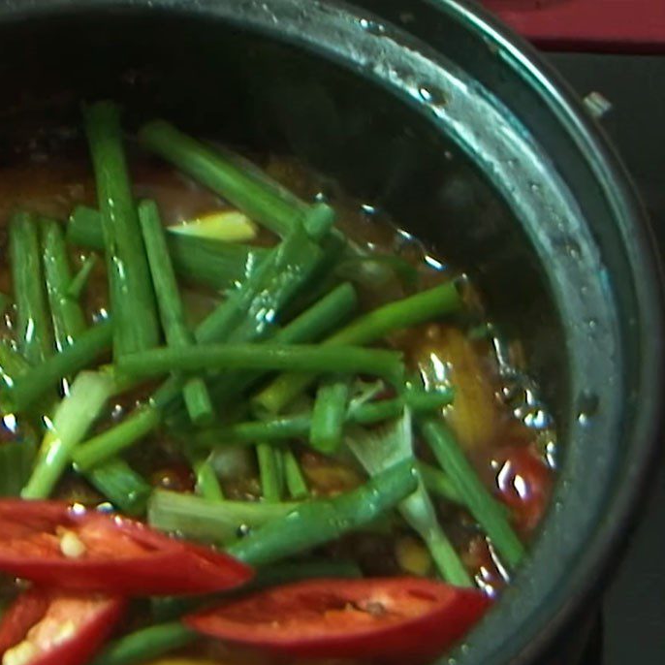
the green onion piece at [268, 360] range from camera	351 millimetres
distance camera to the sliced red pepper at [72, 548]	331 millimetres
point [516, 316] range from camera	373 millimetres
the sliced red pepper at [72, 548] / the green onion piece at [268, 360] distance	49 millimetres
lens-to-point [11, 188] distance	394 millimetres
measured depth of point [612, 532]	306 millimetres
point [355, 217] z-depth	399 millimetres
